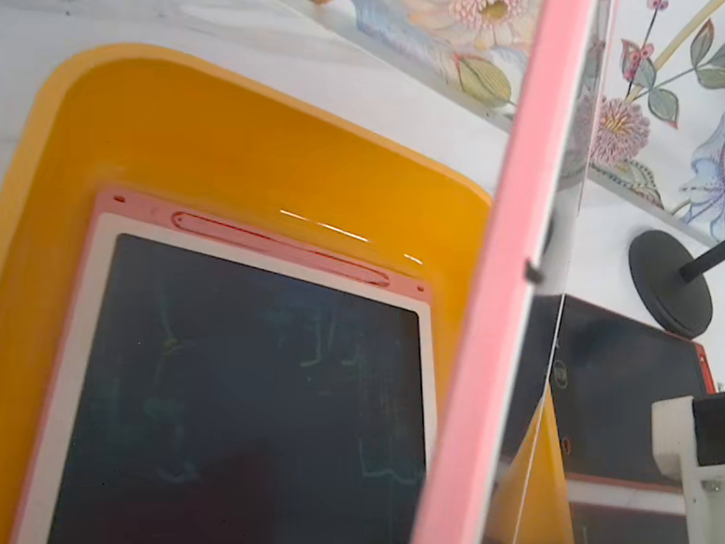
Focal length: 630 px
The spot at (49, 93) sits 27.5 cm from the camera.
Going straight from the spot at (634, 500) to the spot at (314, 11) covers 42.6 cm.
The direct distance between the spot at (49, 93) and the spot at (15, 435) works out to 11.9 cm.
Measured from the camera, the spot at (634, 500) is 42.0 cm away.
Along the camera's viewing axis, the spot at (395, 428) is 34.8 cm out.
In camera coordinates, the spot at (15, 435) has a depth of 27.4 cm.
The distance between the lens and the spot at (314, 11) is 52.2 cm.
